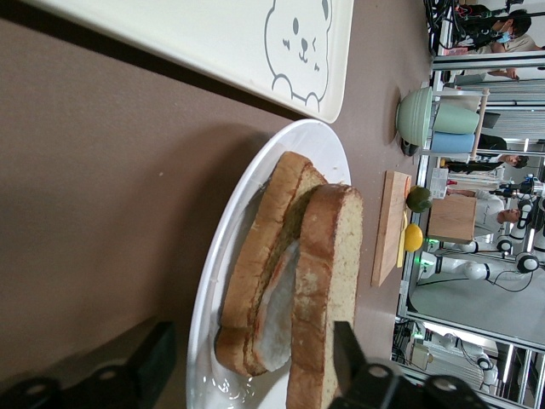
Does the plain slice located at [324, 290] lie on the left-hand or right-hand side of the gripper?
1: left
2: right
2
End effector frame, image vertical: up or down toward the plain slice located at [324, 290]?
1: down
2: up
2
